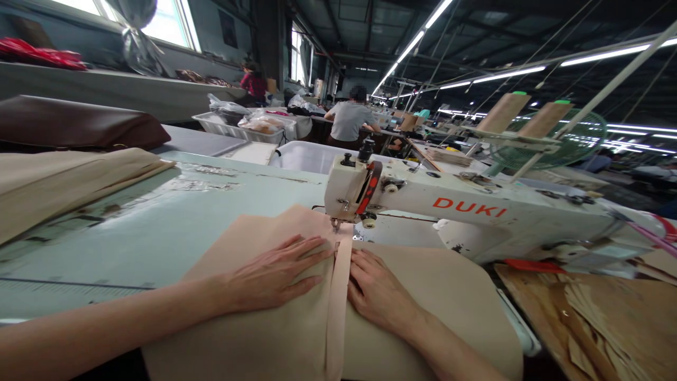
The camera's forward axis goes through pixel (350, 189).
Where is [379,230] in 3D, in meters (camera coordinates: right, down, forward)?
(0.069, 0.129, 0.390)

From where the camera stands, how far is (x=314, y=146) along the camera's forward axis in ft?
3.958

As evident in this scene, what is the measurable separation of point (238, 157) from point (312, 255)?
64.4 centimetres

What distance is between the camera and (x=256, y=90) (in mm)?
3227

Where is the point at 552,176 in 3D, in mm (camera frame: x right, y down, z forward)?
(2273, -197, 1830)

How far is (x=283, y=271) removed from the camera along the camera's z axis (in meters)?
0.224

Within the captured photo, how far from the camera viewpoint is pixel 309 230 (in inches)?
13.35

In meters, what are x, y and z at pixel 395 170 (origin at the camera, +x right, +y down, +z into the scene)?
(0.062, -0.035, 0.226)

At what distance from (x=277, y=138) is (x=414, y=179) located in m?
1.417

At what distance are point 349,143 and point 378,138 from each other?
23.11 inches

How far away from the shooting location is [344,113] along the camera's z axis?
5.052 feet

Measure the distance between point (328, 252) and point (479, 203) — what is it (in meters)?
0.261

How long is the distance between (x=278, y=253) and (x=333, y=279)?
0.100 m

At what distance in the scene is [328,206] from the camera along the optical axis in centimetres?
25.2

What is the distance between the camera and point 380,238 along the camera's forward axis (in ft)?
1.193

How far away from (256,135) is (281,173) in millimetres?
1055

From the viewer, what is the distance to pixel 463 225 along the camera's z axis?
13.90 inches

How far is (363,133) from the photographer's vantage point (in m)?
2.317
